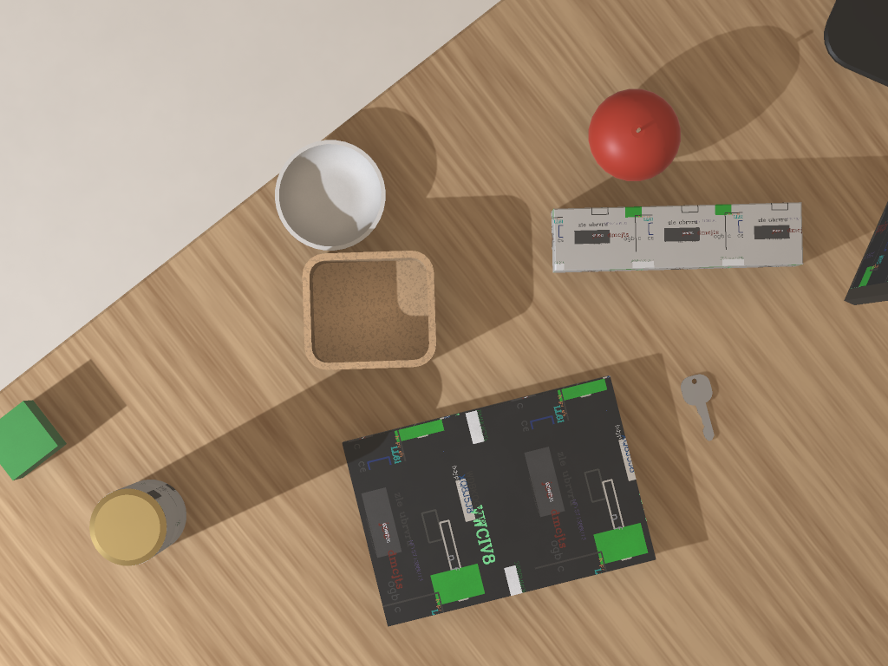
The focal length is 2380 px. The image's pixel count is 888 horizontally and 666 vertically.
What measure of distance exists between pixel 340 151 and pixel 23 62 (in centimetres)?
93.4

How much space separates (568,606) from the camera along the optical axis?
1.761 metres

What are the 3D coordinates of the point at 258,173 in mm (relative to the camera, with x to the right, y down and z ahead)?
(-201, -174, 2585)

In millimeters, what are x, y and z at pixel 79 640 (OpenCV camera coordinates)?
(-270, 227, 1760)

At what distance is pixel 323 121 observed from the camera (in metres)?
2.586

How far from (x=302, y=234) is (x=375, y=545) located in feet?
0.766

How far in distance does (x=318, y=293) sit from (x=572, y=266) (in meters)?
0.190

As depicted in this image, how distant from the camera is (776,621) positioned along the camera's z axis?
5.776 ft

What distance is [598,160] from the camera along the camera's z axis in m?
1.726

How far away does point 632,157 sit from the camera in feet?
5.600

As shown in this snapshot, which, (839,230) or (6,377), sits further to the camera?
(6,377)

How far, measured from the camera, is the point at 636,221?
172.5cm

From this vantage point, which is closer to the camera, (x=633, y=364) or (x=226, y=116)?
(x=633, y=364)

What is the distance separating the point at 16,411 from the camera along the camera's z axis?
1721mm

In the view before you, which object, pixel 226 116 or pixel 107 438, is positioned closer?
pixel 107 438

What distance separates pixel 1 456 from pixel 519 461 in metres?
0.375

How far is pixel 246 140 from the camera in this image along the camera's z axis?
2586mm

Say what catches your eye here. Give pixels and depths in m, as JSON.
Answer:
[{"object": "key", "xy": [699, 399], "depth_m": 1.759}, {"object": "box", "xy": [676, 237], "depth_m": 1.725}]
